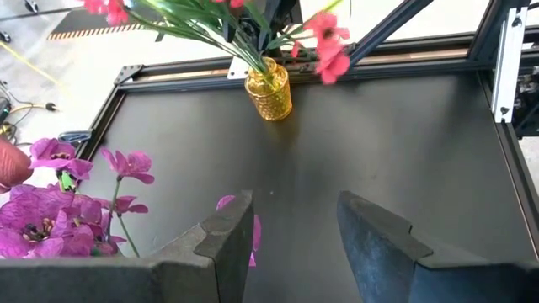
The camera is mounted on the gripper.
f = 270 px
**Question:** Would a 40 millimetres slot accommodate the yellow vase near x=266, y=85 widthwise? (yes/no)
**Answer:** No

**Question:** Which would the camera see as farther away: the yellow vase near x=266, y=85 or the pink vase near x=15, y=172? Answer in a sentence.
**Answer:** I'd go with the yellow vase.

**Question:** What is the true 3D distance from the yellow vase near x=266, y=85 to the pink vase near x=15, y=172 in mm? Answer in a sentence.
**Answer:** It's about 332 millimetres.

